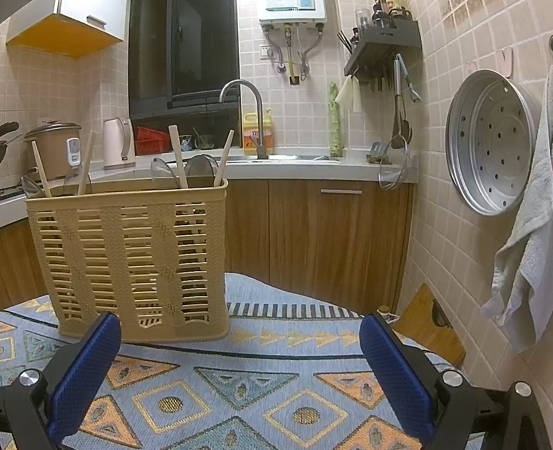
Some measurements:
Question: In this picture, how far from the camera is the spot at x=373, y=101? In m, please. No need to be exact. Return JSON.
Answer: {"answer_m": 1.26}

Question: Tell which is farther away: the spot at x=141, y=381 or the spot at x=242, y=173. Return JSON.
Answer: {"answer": "spot at x=242, y=173"}

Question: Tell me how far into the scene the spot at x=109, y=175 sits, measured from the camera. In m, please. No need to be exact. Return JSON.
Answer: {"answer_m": 0.88}

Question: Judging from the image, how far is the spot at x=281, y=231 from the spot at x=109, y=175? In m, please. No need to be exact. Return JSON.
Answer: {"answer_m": 0.64}

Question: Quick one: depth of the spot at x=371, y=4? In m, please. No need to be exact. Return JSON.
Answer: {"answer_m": 1.14}

